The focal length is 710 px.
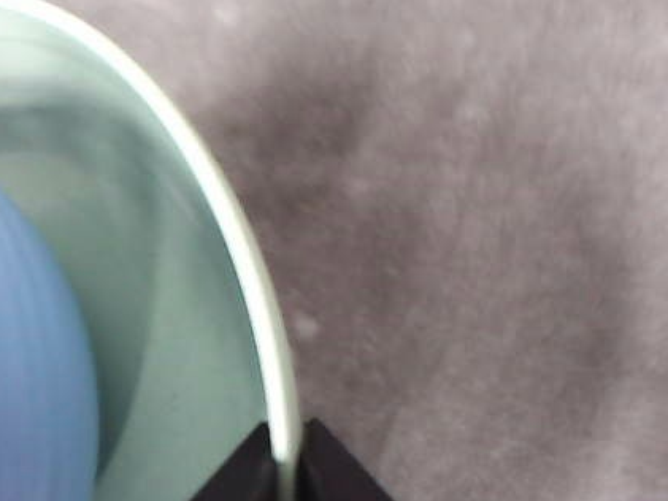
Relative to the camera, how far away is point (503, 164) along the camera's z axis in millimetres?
223

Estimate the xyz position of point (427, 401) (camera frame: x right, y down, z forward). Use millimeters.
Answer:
(27, 44, 208)

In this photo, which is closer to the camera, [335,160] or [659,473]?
[659,473]

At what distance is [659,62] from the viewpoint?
0.701 ft

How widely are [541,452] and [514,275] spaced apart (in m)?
0.050

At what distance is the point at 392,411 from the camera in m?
0.210

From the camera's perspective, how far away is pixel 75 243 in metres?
0.167

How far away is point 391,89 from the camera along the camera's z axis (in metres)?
0.250

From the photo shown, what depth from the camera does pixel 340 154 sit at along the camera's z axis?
0.250 meters

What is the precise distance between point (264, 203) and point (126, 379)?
112 millimetres

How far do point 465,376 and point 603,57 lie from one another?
0.339ft

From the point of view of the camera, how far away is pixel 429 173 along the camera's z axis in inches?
9.17

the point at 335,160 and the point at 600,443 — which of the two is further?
the point at 335,160

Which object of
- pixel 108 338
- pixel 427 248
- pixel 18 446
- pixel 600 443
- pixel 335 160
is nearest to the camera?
pixel 18 446

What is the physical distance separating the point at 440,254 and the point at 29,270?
13.0cm

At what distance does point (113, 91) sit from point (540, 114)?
0.133m

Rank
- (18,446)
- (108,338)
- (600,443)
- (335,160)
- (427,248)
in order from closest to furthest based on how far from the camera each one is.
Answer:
(18,446)
(108,338)
(600,443)
(427,248)
(335,160)

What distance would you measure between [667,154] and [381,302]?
0.292 feet

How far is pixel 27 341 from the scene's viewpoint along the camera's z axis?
115mm

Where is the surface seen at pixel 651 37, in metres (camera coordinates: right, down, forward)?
(0.092, -0.062, 0.217)

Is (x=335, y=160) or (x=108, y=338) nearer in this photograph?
(x=108, y=338)

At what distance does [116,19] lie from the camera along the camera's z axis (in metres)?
0.329

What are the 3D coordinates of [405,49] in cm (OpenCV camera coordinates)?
(2.5, -7.0, 25.3)
